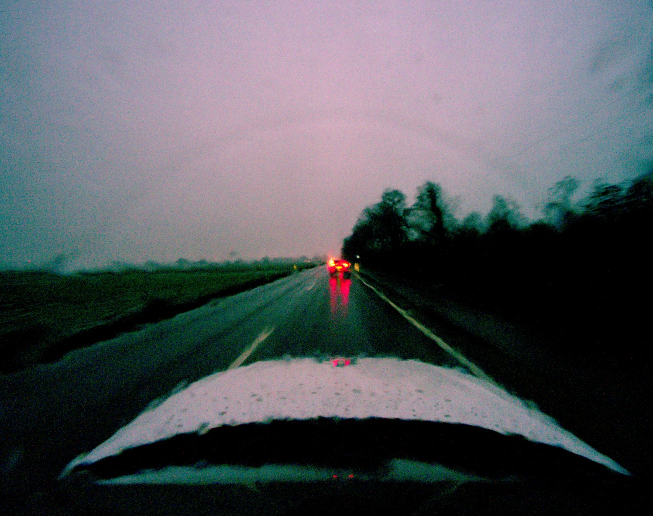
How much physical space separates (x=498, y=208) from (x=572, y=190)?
10.9m

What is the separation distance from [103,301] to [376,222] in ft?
116

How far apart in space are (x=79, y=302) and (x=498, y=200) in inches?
2212

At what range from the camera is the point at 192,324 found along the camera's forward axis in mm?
6915

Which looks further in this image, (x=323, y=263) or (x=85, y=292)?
(x=85, y=292)

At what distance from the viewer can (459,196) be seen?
2765cm

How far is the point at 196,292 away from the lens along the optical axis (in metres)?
24.9

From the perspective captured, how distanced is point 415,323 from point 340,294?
1683 cm

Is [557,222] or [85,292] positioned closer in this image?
[557,222]

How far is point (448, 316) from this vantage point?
7570 millimetres

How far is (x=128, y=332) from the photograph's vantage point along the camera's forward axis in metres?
6.86

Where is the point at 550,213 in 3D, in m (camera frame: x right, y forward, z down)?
(7.53, 8.58, -1.48)

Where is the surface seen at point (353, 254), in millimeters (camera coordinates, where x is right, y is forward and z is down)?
(8162, 76430, -1071)

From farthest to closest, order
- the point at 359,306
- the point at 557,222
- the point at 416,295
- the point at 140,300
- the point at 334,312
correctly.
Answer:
the point at 140,300, the point at 416,295, the point at 557,222, the point at 359,306, the point at 334,312

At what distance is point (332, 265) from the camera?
76.1 feet

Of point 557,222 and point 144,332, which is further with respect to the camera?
point 557,222

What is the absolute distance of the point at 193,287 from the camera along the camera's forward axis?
31.4 m

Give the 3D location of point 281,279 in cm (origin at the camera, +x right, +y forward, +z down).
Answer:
(-386, 2272, 187)

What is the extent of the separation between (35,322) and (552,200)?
52526 mm

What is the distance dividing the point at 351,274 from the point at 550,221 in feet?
51.2

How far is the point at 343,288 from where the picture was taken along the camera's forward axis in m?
23.1

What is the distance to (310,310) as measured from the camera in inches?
313

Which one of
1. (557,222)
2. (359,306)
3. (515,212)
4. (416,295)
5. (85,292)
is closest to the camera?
(359,306)
